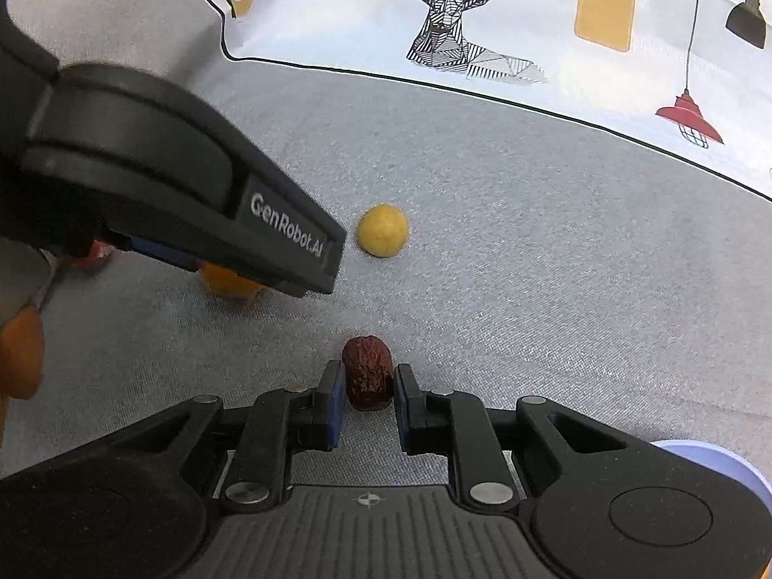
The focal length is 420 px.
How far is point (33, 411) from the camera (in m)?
0.169
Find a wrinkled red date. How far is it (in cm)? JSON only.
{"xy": [366, 358], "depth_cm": 14.1}
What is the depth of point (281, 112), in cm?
29.3
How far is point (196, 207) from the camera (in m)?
0.060
